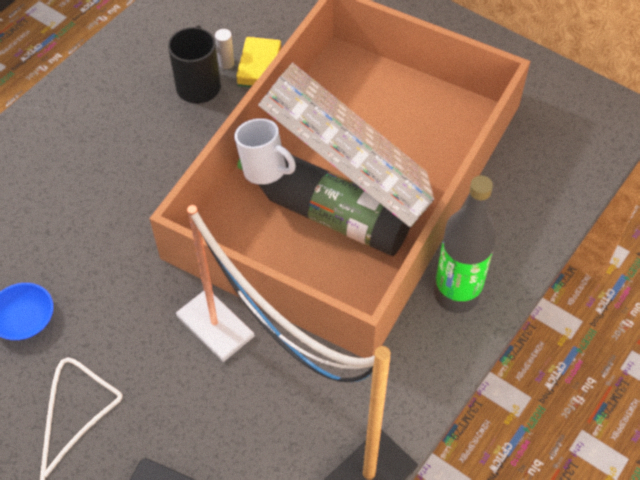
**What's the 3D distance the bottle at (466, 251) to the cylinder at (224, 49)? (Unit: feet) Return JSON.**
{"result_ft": 2.2}

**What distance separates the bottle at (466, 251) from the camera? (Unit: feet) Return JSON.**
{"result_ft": 4.7}

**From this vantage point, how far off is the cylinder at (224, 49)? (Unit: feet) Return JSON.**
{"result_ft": 6.0}

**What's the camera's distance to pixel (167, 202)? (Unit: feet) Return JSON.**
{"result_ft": 5.1}

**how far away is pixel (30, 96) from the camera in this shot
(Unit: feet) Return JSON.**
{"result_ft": 6.0}

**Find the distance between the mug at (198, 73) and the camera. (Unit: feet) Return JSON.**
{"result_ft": 5.8}

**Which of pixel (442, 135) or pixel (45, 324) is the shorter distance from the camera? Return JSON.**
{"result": "pixel (45, 324)"}

